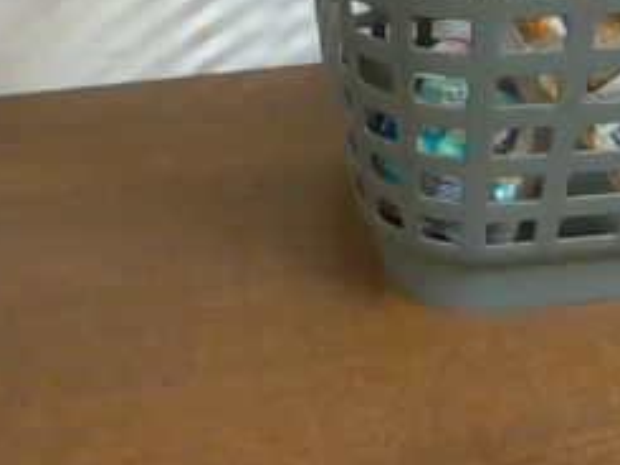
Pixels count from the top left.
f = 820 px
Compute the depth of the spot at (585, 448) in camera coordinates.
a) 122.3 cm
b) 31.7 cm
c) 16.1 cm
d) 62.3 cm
b
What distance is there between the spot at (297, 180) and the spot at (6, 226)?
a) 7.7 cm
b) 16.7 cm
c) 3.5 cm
b
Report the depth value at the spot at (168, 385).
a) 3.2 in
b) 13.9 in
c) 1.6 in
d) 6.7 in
b
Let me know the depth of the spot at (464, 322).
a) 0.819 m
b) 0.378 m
b
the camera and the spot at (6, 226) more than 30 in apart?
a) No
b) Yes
a
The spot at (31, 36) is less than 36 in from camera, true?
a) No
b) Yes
b
